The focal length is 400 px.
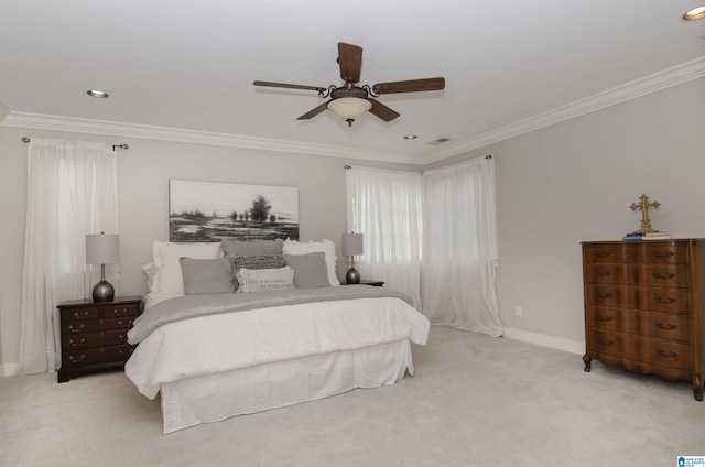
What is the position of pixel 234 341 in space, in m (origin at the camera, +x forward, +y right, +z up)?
(2.67, -0.79, -0.73)

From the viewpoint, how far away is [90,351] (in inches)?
142

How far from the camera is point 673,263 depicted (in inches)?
112

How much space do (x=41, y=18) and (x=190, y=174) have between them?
231 cm

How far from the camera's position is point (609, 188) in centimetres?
368

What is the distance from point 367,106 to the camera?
104 inches

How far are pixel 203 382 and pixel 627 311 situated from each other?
3.19 meters

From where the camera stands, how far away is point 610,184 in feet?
12.0

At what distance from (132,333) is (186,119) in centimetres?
227

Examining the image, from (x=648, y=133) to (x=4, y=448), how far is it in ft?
16.8

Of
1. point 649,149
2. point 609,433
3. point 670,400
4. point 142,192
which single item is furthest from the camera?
point 142,192

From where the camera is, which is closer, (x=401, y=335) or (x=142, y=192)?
(x=401, y=335)

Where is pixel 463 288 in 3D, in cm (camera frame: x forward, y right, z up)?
(523, 145, -72)

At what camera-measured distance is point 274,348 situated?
277 centimetres

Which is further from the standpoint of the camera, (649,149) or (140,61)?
(649,149)

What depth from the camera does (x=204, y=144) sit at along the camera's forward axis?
4.60 m

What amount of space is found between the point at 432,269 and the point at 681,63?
11.5 ft

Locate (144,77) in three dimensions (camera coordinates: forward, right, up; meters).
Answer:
(3.07, -1.60, 1.20)

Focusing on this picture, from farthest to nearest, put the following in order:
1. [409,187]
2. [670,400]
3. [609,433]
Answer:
1. [409,187]
2. [670,400]
3. [609,433]

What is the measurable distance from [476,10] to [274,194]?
322cm

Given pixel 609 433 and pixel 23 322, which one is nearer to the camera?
pixel 609 433

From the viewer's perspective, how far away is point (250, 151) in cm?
486

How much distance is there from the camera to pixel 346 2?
220cm
